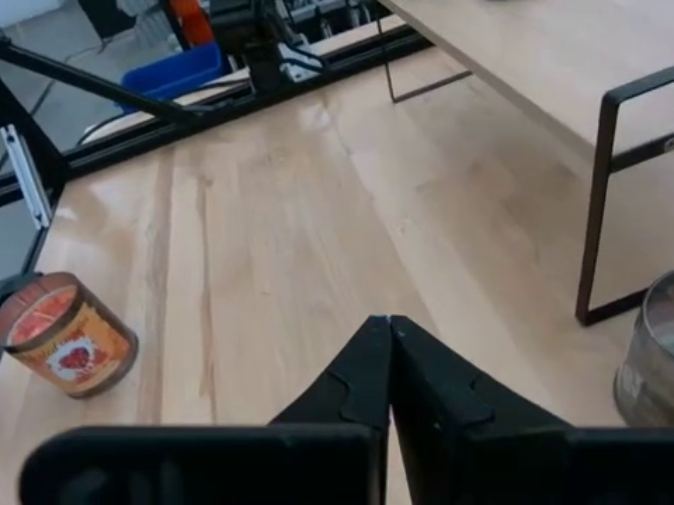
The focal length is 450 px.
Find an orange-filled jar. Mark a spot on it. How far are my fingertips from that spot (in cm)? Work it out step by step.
Where the fingertips would meet: pixel (385, 333), depth ≈ 10.9 cm
Orange-filled jar: pixel (62, 334), depth ≈ 35.7 cm
Forward = object depth - fingertip depth = 35.7 - 10.9 = 24.8 cm
Right of the fingertips ≈ -23.2 cm
Down from the fingertips ≈ 4.4 cm
Total distance = √(forward² + right² + down²) = √(24.8² + (-23.2)² + 4.4²) = 34.2 cm
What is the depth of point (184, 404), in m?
0.37
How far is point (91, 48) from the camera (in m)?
3.89
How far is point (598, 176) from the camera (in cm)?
24.6
